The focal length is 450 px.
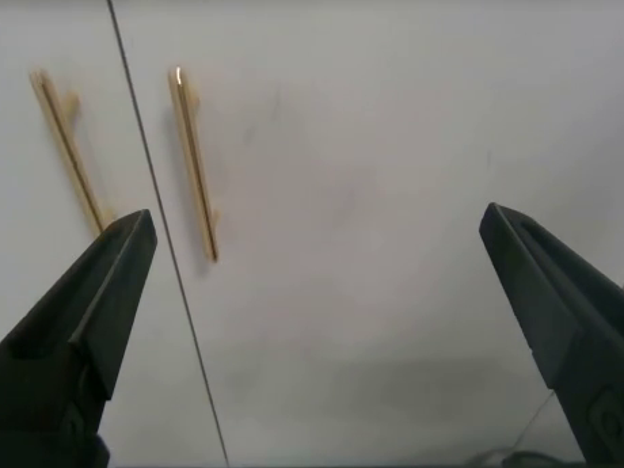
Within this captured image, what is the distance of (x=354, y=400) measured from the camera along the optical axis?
0.538 m

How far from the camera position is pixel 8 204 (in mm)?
317

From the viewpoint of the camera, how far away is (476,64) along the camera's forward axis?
0.265 metres

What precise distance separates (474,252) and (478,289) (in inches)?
1.94

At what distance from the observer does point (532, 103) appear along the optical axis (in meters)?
0.283

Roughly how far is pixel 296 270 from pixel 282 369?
162 mm

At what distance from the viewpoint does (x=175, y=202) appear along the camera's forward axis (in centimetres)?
32.4

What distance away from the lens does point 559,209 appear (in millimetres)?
342

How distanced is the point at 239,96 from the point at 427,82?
115mm

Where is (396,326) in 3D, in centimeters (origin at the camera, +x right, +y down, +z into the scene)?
(8.3, 9.1, 43.6)

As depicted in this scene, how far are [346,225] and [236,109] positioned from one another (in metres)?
0.125

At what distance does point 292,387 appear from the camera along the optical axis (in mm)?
512

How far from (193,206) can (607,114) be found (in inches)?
11.33

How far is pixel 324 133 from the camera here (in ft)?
0.956

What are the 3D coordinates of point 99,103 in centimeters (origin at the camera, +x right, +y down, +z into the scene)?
(-13.4, -8.2, 26.9)

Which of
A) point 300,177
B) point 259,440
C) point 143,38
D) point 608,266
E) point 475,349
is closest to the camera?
point 143,38

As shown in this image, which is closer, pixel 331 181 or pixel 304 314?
pixel 331 181

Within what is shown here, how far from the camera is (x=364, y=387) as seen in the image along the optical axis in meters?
0.515

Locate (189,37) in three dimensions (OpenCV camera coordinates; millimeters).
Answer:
(-70, -112, 246)

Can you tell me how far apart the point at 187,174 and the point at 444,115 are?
0.171 metres

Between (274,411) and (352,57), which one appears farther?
(274,411)

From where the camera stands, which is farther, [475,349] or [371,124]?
[475,349]

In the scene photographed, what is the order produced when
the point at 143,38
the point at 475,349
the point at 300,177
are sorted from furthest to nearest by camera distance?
the point at 475,349
the point at 300,177
the point at 143,38
